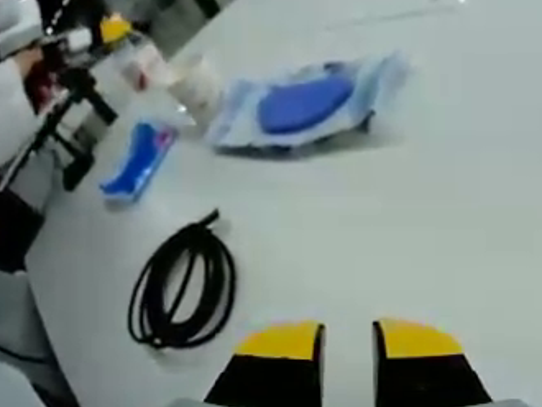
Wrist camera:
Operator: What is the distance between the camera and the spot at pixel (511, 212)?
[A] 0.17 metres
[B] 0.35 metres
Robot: [A] 0.17 metres
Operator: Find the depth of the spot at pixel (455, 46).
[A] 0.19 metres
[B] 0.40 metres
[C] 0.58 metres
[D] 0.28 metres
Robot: [D] 0.28 metres
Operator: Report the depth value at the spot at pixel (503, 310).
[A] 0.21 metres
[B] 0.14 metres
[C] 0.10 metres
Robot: [B] 0.14 metres
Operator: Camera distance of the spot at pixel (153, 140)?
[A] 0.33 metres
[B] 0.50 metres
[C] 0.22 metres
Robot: [B] 0.50 metres
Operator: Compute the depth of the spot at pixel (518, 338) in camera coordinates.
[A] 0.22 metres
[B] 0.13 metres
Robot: [B] 0.13 metres
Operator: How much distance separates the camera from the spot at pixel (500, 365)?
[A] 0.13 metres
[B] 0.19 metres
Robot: [A] 0.13 metres
